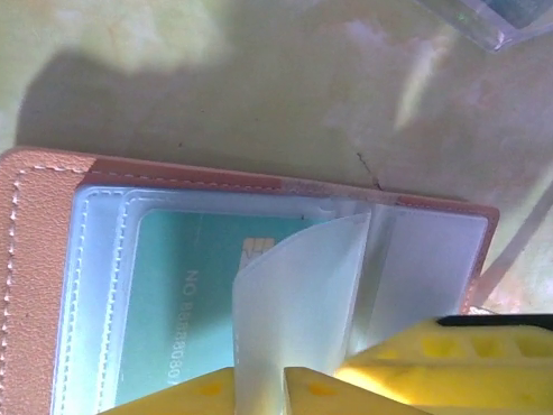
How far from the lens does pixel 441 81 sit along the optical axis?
13.5cm

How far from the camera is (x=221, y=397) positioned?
2.93 inches

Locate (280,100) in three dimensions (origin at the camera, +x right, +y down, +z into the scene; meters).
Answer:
(0.001, -0.025, 0.103)

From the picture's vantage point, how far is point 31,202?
7.5cm

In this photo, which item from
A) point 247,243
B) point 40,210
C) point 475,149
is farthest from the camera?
point 475,149

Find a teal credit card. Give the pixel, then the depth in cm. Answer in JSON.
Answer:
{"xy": [186, 304], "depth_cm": 9.3}

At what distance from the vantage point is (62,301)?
8.2 cm

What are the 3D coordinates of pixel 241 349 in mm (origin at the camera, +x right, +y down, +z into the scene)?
(-7, 30, 91)

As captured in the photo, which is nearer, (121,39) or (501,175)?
(121,39)

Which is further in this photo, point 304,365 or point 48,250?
point 304,365

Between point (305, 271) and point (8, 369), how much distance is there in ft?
0.22

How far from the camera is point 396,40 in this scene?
0.392ft

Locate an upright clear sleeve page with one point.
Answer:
(298,293)

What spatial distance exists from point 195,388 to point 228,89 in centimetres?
6.0

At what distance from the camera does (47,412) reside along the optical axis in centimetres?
8.6

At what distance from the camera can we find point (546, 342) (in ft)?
0.38

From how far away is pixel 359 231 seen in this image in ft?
0.41

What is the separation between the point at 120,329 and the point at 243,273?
0.091ft

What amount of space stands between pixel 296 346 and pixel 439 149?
79 millimetres
